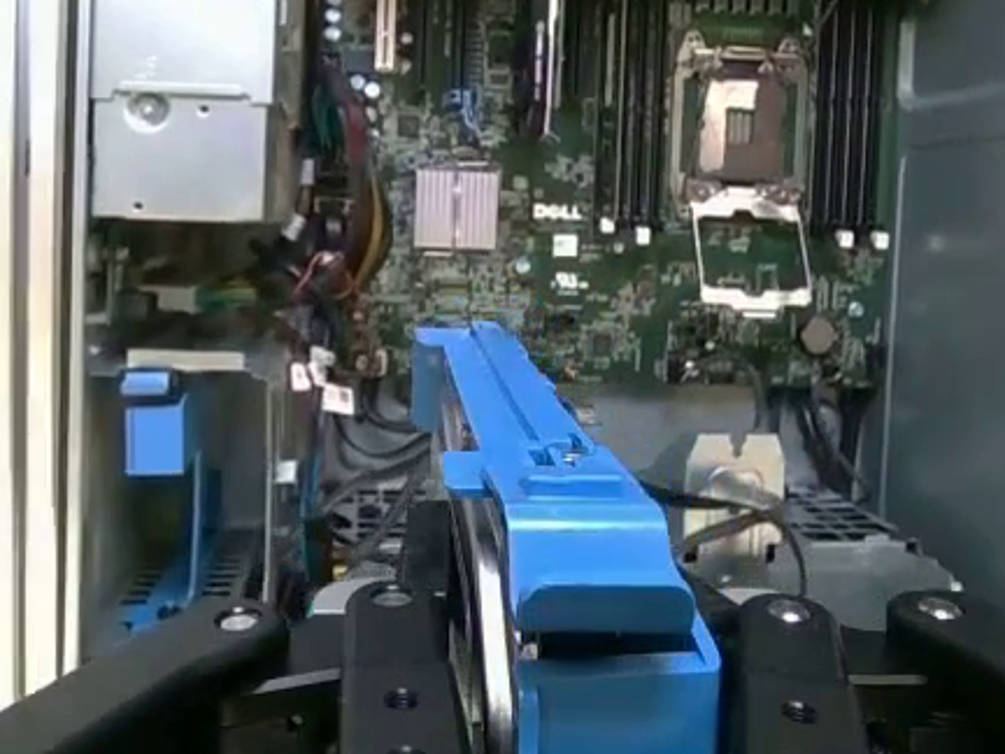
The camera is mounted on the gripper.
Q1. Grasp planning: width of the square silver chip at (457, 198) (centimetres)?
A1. about 4.4 centimetres

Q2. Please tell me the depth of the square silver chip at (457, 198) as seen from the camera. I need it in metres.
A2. about 0.484 metres

